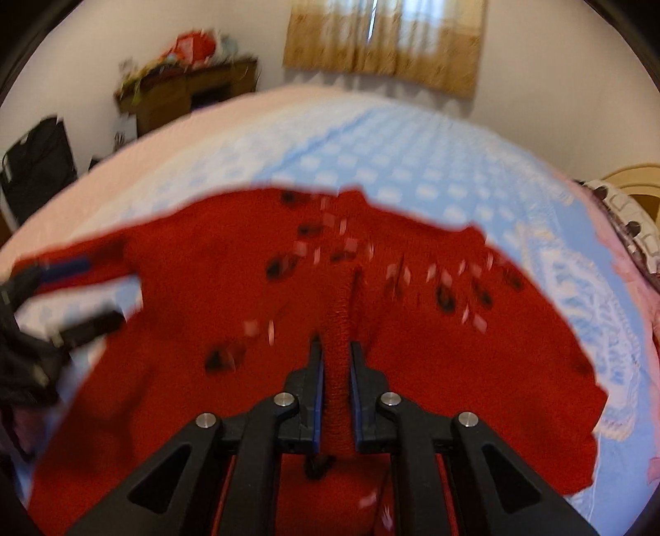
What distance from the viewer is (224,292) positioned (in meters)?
0.175

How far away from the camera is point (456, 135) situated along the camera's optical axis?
1.951 feet

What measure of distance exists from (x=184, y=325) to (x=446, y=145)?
61.9cm

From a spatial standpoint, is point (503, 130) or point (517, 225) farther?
point (503, 130)

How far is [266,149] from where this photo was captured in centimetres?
36.5

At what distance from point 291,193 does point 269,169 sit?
3.55 inches

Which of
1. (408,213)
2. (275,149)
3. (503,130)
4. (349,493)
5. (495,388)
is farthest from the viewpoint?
(503,130)

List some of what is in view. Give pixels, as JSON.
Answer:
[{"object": "black bag", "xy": [37, 165]}]

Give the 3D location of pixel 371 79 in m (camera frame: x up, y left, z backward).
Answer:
(1.622, -0.306, -1.509)

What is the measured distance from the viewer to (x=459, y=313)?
0.588ft

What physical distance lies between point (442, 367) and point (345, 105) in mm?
802

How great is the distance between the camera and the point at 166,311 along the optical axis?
0.505 ft

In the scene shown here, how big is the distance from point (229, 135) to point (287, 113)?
20.4cm

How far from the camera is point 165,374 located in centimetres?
12.9

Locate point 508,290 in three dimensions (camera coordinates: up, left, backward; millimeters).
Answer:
(-5, -171, -203)

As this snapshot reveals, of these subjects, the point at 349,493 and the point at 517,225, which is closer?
the point at 349,493

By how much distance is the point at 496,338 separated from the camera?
167 mm

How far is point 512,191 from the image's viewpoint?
15.35 inches
